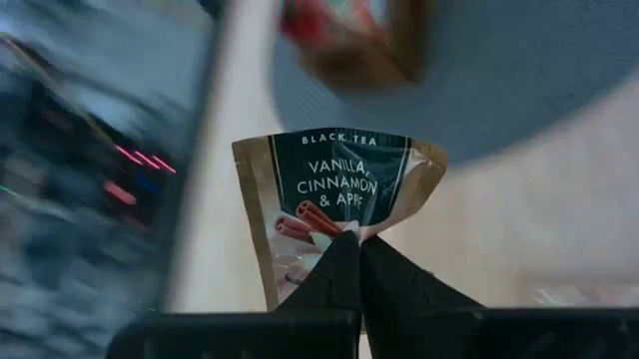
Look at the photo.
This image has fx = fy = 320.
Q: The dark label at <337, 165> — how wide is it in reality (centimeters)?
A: About 2.8 cm, judging by the image.
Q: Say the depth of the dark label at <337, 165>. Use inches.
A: Close to 4.0 in.
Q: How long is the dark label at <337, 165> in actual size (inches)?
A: It's 1.6 in long.
